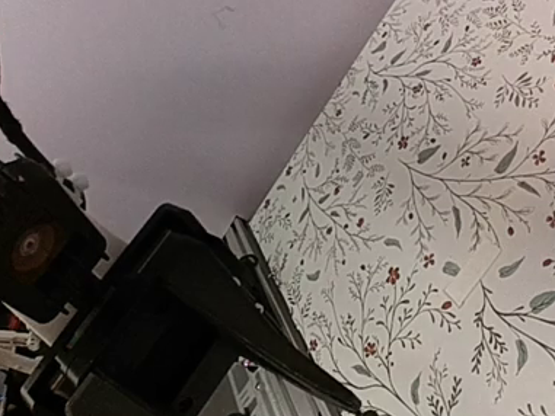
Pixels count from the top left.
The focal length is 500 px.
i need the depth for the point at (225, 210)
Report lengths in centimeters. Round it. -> 84cm
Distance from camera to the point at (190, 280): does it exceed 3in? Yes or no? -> yes
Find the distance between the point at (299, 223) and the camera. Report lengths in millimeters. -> 681mm
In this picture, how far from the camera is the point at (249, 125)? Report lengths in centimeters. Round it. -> 79cm
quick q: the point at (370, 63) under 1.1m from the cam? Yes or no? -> yes
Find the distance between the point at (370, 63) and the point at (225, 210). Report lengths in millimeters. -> 344mm
